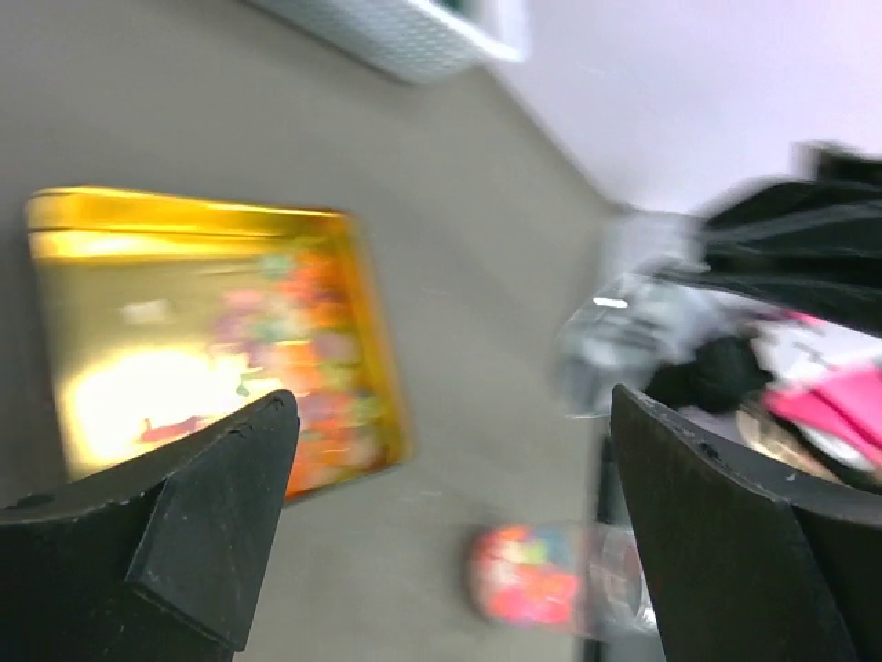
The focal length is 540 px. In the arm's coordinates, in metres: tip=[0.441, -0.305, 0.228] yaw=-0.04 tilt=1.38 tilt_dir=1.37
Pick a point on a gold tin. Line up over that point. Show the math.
Gold tin: at (188, 306)
Spot straight below the gripper: (211, 494)
Offset right in the picture ≈ -0.036 m
Offset up in the picture ≈ 0.101 m
Picture right, in the arm's axes = (cos(yaw), sin(yaw)) = (cos(-0.04), sin(-0.04)) = (0.999, -0.040)
Picture up, in the arm's axes = (-sin(yaw), cos(yaw)) = (0.040, 0.999)
Move = offset right · picture right + offset up · picture up = -0.036 · (0.999, -0.040) + 0.101 · (0.040, 0.999) = (-0.032, 0.102) m
Goal = tip + move = (0.441, -0.305) + (-0.032, 0.102) = (0.409, -0.203) m
Length of the move = √((-0.032)² + 0.102²) = 0.107 m
Lined up to begin with (within 0.02 m)? 0.107 ≥ 0.02, so no
